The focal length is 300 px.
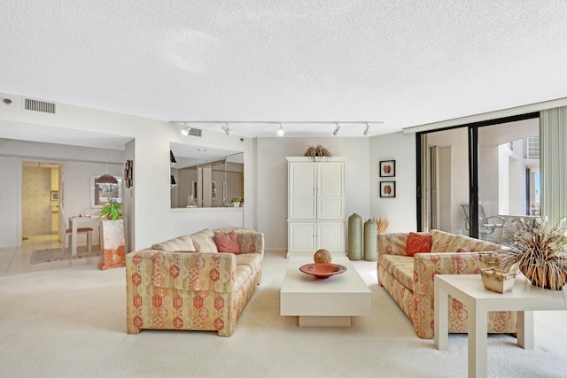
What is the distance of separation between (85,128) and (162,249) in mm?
2841

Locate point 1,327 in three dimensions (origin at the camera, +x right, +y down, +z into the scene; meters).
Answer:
(-2.69, 1.32, 2.88)

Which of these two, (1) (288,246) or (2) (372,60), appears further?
(1) (288,246)

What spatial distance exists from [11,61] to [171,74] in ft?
4.80

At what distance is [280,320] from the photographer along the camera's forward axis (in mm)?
2953

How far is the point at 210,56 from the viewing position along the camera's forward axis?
2785 mm

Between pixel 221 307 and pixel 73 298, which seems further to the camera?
pixel 73 298

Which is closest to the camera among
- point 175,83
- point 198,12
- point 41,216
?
point 198,12

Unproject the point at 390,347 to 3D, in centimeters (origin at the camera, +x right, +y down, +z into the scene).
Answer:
(87, 130, 247)

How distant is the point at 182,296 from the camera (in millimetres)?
2668

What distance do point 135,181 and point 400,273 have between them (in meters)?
4.29

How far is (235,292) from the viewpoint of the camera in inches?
108

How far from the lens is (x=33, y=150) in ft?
22.5

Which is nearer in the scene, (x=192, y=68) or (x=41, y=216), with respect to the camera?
(x=192, y=68)

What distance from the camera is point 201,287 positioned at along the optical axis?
2609 millimetres

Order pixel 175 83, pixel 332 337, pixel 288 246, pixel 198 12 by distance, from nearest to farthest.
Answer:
1. pixel 198 12
2. pixel 332 337
3. pixel 175 83
4. pixel 288 246

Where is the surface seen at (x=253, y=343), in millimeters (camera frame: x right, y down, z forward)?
(-250, 1299, 2545)

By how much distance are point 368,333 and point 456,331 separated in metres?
0.74

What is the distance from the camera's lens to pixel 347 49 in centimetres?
262

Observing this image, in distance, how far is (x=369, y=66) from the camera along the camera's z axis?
9.80ft

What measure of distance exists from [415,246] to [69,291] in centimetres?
457

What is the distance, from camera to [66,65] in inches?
119

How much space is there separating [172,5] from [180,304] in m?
2.36
